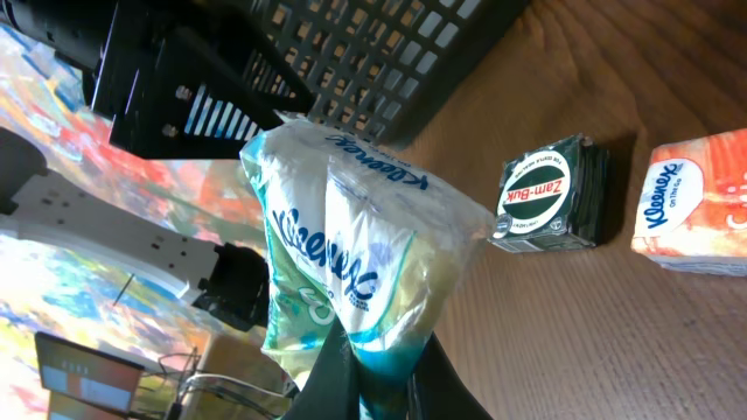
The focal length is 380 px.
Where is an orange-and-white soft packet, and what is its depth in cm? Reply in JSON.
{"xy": [691, 216], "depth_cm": 14.2}
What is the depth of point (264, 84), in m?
0.282
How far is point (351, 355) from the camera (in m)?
0.075
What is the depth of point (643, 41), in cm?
23.4
